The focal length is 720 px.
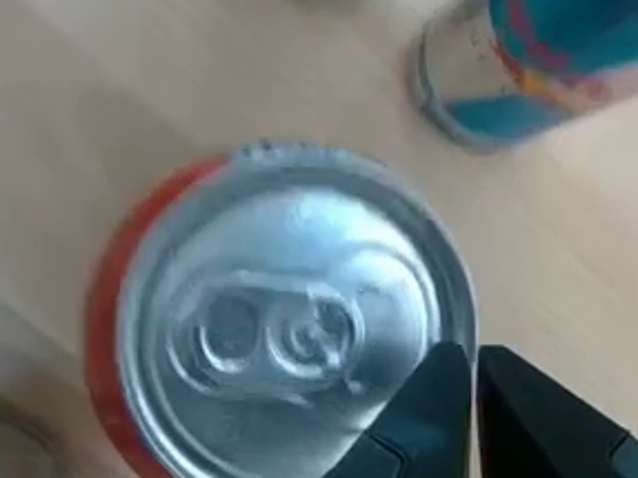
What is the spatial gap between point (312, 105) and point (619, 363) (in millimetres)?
146

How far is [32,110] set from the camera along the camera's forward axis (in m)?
0.219

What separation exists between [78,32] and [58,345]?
0.091 m

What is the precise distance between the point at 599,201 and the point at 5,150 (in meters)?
0.196

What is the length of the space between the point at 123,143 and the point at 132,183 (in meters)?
0.012

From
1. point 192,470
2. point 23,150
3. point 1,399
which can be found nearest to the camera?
point 192,470

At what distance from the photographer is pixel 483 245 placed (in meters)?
0.246

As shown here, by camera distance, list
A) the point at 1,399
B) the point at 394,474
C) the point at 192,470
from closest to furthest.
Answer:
the point at 394,474 < the point at 192,470 < the point at 1,399

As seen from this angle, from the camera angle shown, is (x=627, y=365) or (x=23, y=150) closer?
(x=23, y=150)

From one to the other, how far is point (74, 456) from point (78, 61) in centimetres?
13.1

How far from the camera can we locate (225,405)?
0.121 meters

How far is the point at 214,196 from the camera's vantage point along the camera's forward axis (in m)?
0.122

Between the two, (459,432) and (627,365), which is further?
(627,365)

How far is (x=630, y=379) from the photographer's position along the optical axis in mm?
257

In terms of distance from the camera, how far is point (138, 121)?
0.225m

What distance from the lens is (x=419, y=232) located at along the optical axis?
0.125 meters

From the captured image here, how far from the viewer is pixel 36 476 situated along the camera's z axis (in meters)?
0.213

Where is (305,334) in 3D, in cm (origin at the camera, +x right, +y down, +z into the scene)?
(-0.2, 1.6, 12.2)

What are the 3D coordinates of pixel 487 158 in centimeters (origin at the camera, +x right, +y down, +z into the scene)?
(6.0, -2.8, 24.9)

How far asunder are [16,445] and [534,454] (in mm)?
192

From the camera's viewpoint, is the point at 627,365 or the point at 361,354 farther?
the point at 627,365

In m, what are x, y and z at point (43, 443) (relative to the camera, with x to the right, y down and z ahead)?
(-0.089, 0.067, 0.248)

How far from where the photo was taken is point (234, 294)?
0.121 m
